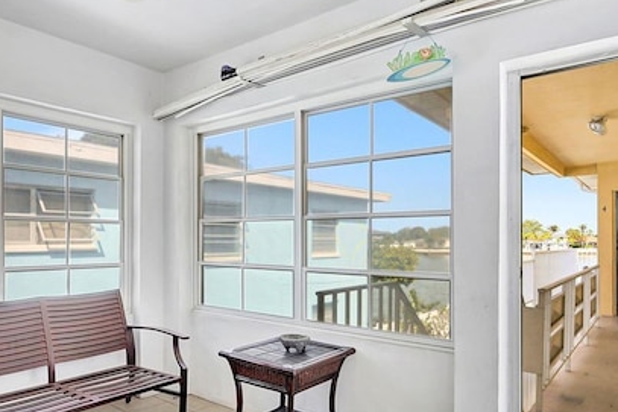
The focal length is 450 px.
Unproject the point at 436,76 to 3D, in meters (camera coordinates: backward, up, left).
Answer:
(-2.55, 0.69, -0.70)

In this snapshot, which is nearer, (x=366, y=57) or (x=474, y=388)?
(x=474, y=388)

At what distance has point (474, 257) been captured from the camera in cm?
226

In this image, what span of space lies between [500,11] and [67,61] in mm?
2973

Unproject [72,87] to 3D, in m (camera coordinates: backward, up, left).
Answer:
(-3.48, 0.88, 1.78)

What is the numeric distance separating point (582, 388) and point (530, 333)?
42.2 inches

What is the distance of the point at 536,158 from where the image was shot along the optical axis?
5.67m

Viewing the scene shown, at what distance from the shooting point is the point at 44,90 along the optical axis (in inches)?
131

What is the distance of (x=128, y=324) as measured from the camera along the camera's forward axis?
142 inches

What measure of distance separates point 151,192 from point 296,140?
1.48m

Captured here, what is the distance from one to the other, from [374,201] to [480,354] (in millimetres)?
1139

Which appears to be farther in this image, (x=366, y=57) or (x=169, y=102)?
(x=169, y=102)

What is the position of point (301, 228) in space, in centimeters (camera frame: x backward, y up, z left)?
(-320, -17, 5)

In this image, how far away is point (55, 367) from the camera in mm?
3017

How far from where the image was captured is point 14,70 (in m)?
3.18

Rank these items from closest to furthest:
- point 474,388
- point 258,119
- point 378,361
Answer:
point 474,388
point 378,361
point 258,119

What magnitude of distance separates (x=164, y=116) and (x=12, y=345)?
2.11 metres

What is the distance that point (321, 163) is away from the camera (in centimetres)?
318

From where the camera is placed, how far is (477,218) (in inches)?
89.0

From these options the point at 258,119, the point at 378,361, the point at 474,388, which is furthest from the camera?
the point at 258,119

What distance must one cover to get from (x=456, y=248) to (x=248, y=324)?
177 cm

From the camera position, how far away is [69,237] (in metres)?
3.50
